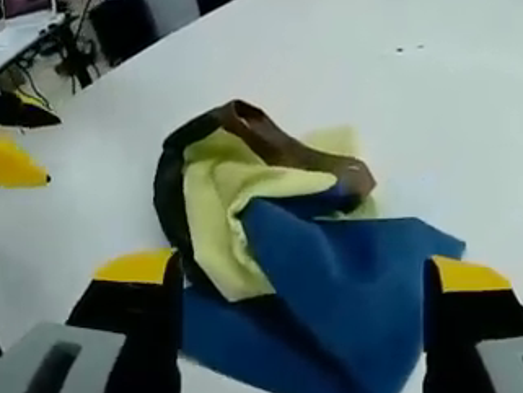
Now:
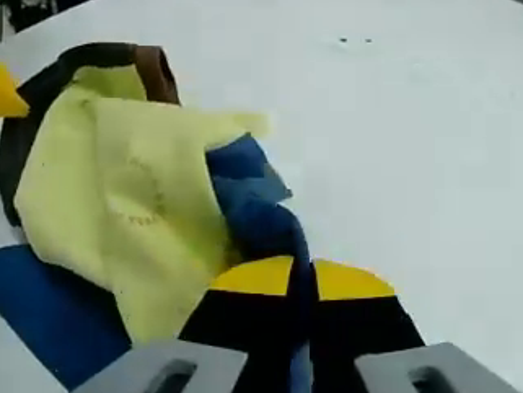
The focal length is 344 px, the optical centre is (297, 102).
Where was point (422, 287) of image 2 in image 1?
[498, 250]
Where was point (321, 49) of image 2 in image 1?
[381, 62]
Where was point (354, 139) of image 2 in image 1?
[425, 138]
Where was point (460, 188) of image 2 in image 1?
[518, 166]
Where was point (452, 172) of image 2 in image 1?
[510, 153]
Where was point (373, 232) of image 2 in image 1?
[454, 212]
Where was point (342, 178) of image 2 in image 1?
[422, 172]
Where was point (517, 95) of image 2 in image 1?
out of view
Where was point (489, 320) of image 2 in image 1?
out of view
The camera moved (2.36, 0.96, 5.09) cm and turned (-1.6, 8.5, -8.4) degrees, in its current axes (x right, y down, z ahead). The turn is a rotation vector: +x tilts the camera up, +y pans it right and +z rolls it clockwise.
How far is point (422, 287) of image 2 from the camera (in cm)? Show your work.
Same point in image 1: (498, 250)
Lens distortion: too large to triangulate
Depth ≈ 17.4 cm
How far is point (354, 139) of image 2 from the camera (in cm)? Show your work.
Same point in image 1: (425, 138)
Lens distortion: too large to triangulate
Depth ≈ 28.3 cm
